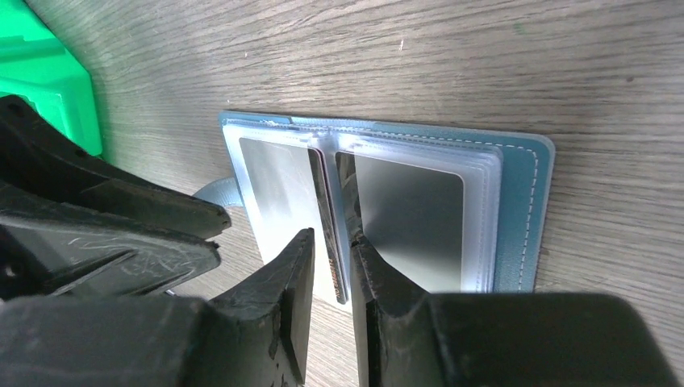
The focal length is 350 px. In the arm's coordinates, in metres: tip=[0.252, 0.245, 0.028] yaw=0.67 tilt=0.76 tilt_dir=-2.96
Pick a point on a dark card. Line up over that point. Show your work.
Dark card: pixel (324, 194)
Where the gripper would land: (343, 230)
Gap right in the picture ≈ -0.010 m
Gap up in the picture ≈ 0.015 m
Picture right, in the arm's axes = (cos(yaw), sin(yaw)) = (cos(0.67), sin(0.67)) = (0.784, 0.621)
Picture up, in the arm's axes = (-sin(yaw), cos(yaw)) = (-0.621, 0.784)
Move = gap right × picture right + gap up × picture up = -0.010 × (0.784, 0.621) + 0.015 × (-0.621, 0.784) = (-0.017, 0.006) m
Goal = tip + move = (0.252, 0.245) + (-0.017, 0.006) = (0.235, 0.251) m
Length of the move = √((-0.017)² + 0.006²) = 0.018 m
Already lined up (within 0.02 m)? 0.018 < 0.02, so yes
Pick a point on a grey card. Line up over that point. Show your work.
Grey card: pixel (411, 218)
Where the gripper would land: (343, 230)
Gap right in the picture ≈ 0.032 m
Gap up in the picture ≈ 0.019 m
Picture right, in the arm's axes = (cos(yaw), sin(yaw)) = (cos(0.67), sin(0.67)) = (0.784, 0.621)
Picture up, in the arm's axes = (-sin(yaw), cos(yaw)) = (-0.621, 0.784)
Move = gap right × picture right + gap up × picture up = 0.032 × (0.784, 0.621) + 0.019 × (-0.621, 0.784) = (0.013, 0.035) m
Goal = tip + move = (0.252, 0.245) + (0.013, 0.035) = (0.265, 0.280) m
Length of the move = √(0.013² + 0.035²) = 0.037 m
Already lined up (within 0.02 m)? 0.037 ≥ 0.02, so no
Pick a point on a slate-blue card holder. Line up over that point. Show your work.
Slate-blue card holder: pixel (524, 202)
Where the gripper would land: (343, 230)
Gap right in the picture ≈ 0.065 m
Gap up in the picture ≈ 0.037 m
Picture right, in the arm's axes = (cos(yaw), sin(yaw)) = (cos(0.67), sin(0.67)) = (0.784, 0.621)
Picture up, in the arm's axes = (-sin(yaw), cos(yaw)) = (-0.621, 0.784)
Move = gap right × picture right + gap up × picture up = 0.065 × (0.784, 0.621) + 0.037 × (-0.621, 0.784) = (0.028, 0.069) m
Goal = tip + move = (0.252, 0.245) + (0.028, 0.069) = (0.280, 0.314) m
Length of the move = √(0.028² + 0.069²) = 0.074 m
Already lined up (within 0.02 m)? 0.074 ≥ 0.02, so no
